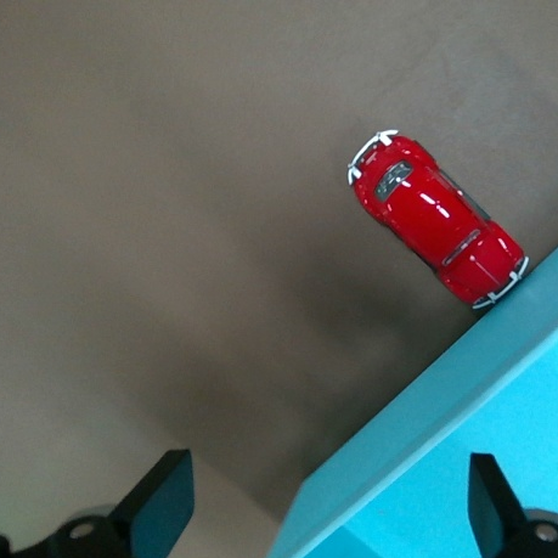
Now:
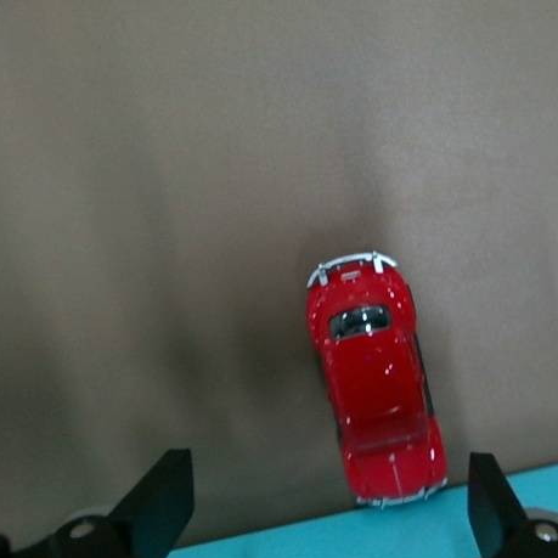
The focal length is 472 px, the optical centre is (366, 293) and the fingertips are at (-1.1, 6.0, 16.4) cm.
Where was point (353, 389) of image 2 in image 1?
[416, 227]
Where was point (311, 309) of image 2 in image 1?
[361, 198]
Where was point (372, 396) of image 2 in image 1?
[431, 223]
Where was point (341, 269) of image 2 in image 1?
[363, 159]
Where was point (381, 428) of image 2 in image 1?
[449, 241]
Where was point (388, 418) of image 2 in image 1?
[449, 231]
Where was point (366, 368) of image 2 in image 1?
[416, 209]
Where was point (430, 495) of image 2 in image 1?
[523, 275]
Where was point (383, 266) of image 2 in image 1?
[390, 138]
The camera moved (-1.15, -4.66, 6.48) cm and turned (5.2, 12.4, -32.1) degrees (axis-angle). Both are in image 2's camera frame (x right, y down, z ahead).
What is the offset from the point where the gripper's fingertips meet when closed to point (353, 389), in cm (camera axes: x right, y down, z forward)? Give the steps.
Match in image 1: (416, 227)
Lens distortion: small
Without the rotation = (416, 227) rotated by (-5.2, -12.4, 32.1) degrees = (334, 277)
Shift in y = 277 - 389 = -112 px
Pixels from centre = 277 - 293 = -16 px
Depth = (focal length · move down - pixels from centre · move ahead) / shift = (472 · (-4.66) - (-16) · 6.48) / (-112) = (-2199.52 - (-103.68)) / (-112) = -2095.84 / (-112) = 18.7 cm
Right of the camera = (x - centre x) · depth / focal length = (353 - 366) · 18.7 / 472 = -0.5 cm
Down from the camera = (y - centre y) · depth / focal length = (389 - 293) · 18.7 / 472 = 3.8 cm
From the fingertips = (right, down, depth) - fingertips = (-0.5, 3.8, 18.7) - (-1.1, 6.0, 16.4) = (0.6, -2.2, 2.3) cm
Between the fingers? no
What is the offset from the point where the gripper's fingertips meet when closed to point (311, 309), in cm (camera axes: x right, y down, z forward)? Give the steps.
Match in image 1: (361, 198)
Lens distortion: small
Without the rotation = (361, 198) rotated by (-5.2, -12.4, 32.1) degrees = (303, 223)
Shift in y = 223 - 309 = -86 px
Pixels from centre = 223 - 293 = -70 px
Depth = (focal length · move down - pixels from centre · move ahead) / shift = (472 · (-4.66) - (-70) · 6.48) / (-86) = (-2199.52 - (-453.6)) / (-86) = -1745.92 / (-86) = 20.3 cm
Right of the camera = (x - centre x) · depth / focal length = (311 - 366) · 20.3 / 472 = -2.4 cm
Down from the camera = (y - centre y) · depth / focal length = (309 - 293) · 20.3 / 472 = 0.7 cm
From the fingertips = (right, down, depth) - fingertips = (-2.4, 0.7, 20.3) - (-1.1, 6.0, 16.4) = (-1.3, -5.3, 3.9) cm
Between the fingers? no
